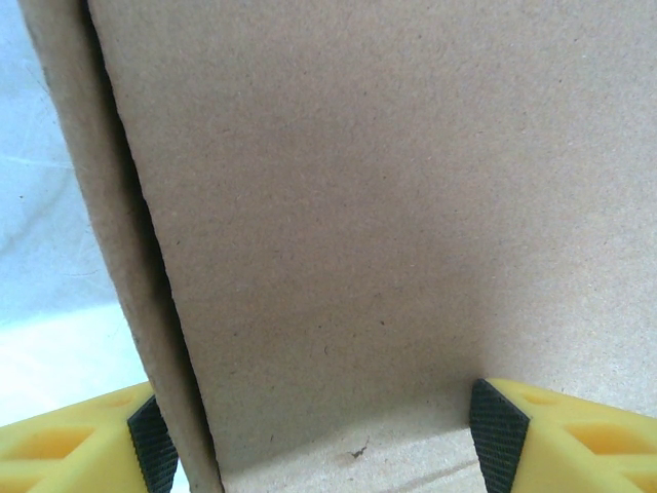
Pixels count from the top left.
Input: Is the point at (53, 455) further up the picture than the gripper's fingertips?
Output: No
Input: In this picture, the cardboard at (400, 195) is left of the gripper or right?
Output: Right
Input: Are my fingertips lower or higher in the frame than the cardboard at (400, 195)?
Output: Lower
